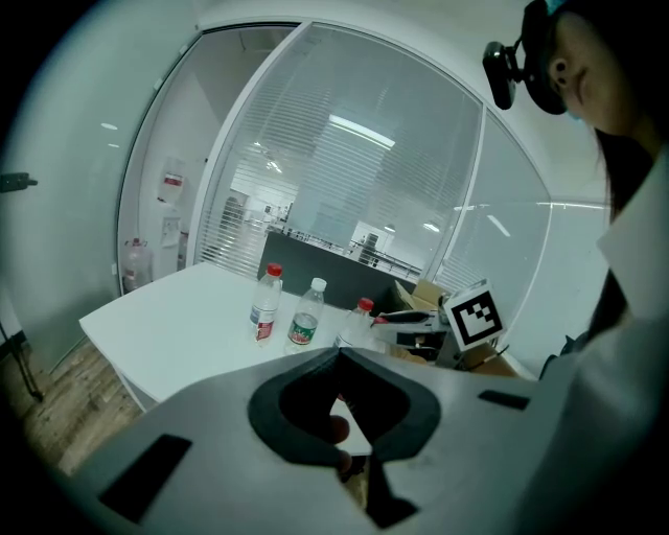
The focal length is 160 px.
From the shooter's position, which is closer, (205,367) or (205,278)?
(205,367)

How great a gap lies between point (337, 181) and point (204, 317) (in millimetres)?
726

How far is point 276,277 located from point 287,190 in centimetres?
50.0

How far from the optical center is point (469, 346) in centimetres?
14.2

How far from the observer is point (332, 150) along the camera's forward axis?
2.045 feet

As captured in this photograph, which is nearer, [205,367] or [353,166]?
[205,367]

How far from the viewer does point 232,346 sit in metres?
0.326

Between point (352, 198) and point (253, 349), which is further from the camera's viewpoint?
point (352, 198)

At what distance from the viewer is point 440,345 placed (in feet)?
0.599

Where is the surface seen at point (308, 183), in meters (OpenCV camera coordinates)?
(-0.126, -0.384, 0.659)

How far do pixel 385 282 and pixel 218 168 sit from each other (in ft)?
3.197

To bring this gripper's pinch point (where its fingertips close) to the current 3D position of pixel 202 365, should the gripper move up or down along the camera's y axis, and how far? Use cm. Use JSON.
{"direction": "down", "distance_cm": 15.3}

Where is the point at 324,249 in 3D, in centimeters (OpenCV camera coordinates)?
(-5.2, -8.0, 67.3)

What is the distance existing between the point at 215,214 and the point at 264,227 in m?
0.268

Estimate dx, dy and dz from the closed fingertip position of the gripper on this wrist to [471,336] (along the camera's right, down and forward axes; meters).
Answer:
(0.152, 0.029, 0.033)

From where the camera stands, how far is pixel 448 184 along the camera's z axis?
2.248 ft

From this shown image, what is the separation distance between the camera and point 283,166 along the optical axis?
623 mm

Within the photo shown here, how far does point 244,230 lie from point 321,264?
40.4 cm

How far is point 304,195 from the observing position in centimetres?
67.3

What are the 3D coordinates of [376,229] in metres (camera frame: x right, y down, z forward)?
(0.195, -0.187, 0.740)

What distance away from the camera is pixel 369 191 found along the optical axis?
688mm

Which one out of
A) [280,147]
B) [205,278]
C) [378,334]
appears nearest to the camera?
[378,334]

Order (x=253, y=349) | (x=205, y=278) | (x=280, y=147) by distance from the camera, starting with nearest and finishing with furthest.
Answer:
(x=253, y=349), (x=205, y=278), (x=280, y=147)

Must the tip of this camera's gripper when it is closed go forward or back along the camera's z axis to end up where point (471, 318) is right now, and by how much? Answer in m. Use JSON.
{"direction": "forward", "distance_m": 0.037}

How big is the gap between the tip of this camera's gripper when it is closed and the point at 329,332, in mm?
479

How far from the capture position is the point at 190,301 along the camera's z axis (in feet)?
1.255

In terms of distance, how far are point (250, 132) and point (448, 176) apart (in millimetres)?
1031
